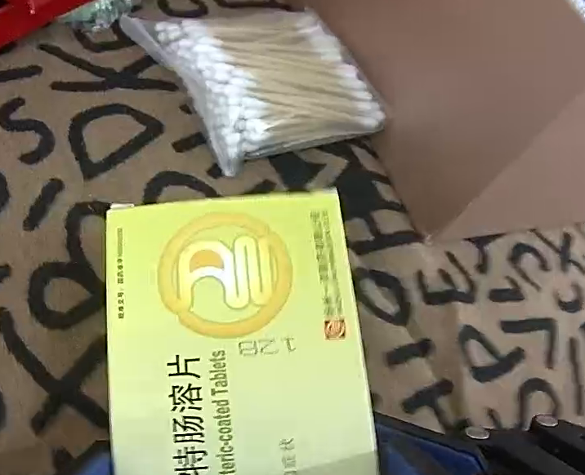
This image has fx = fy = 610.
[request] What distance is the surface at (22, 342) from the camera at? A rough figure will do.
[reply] 17 centimetres
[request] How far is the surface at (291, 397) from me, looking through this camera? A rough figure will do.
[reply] 14 centimetres
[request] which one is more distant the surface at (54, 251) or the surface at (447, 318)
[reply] the surface at (447, 318)
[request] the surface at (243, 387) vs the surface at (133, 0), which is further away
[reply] the surface at (133, 0)
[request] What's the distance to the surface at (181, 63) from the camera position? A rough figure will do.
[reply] 24 centimetres
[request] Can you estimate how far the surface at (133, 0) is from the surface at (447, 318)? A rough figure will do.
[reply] 20 centimetres
